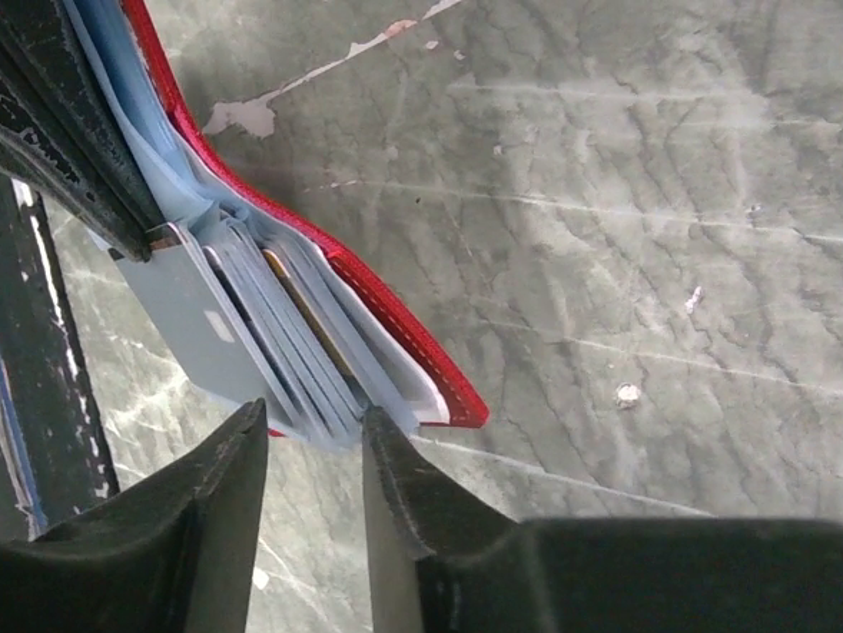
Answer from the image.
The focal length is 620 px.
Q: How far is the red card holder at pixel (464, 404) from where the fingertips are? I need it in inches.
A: About 1.5 inches.
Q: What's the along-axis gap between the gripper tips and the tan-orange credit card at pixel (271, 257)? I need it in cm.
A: About 1.9 centimetres.
